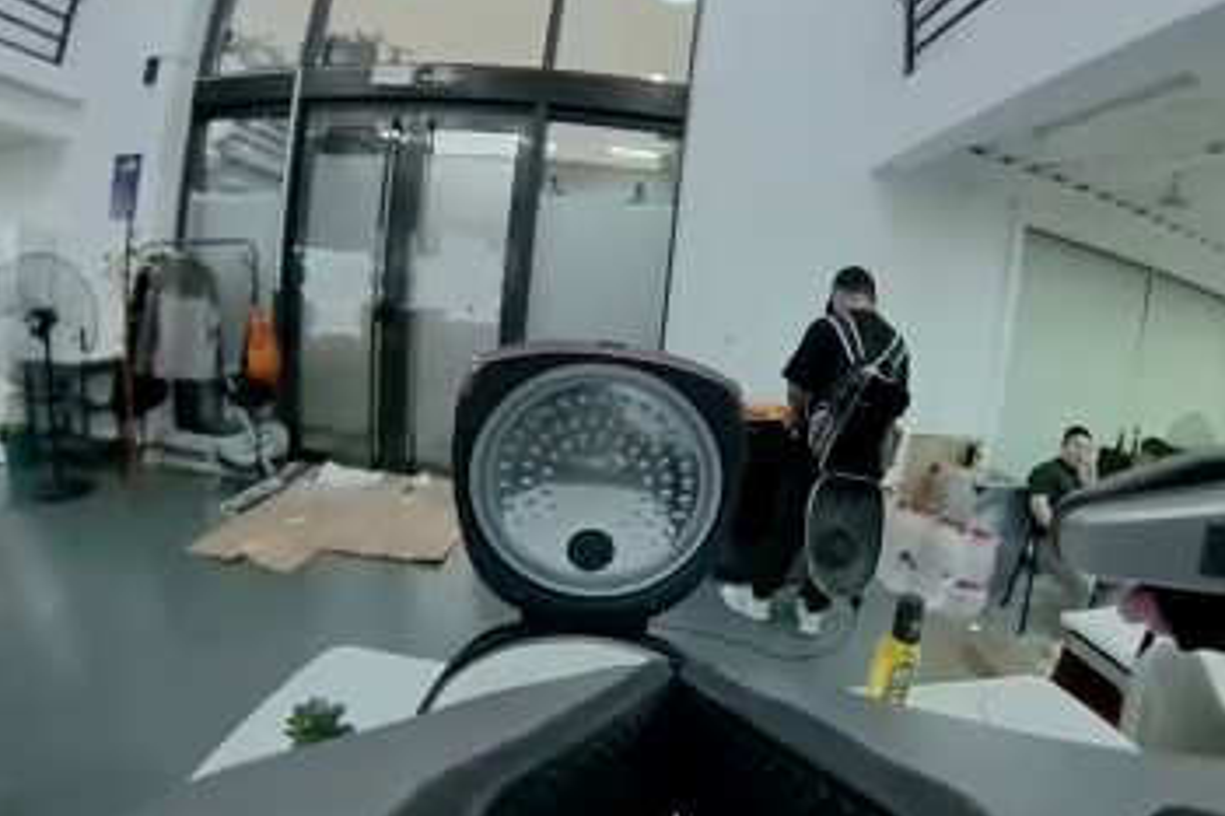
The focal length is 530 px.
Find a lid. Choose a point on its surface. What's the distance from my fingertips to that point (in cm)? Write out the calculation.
Where the fingertips would meet: pixel (708, 648), depth ≈ 11.0 cm
Lid: pixel (593, 485), depth ≈ 48.1 cm
Forward = object depth - fingertip depth = 48.1 - 11.0 = 37.1 cm
Right of the fingertips ≈ -8.1 cm
Down from the fingertips ≈ 2.0 cm
Total distance = √(forward² + right² + down²) = √(37.1² + (-8.1)² + 2.0²) = 38.0 cm
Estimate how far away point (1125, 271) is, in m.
3.422
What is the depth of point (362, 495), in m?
2.919
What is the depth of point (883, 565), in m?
2.780
